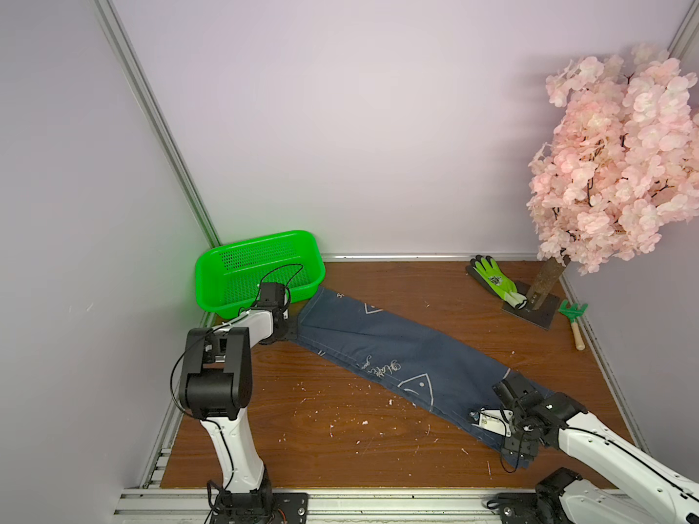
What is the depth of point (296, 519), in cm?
74.2
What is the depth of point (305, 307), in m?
1.094
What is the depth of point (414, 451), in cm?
82.6
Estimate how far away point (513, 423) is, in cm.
72.0
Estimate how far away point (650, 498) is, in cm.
45.4
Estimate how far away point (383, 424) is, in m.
0.872
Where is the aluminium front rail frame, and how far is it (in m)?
(342, 523), 0.743 m
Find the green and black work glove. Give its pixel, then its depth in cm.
(505, 290), 111.8 cm
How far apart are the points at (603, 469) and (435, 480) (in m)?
0.377
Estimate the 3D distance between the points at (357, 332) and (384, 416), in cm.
25.5
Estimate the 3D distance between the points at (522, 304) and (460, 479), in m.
0.541
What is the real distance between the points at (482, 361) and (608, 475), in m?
0.470
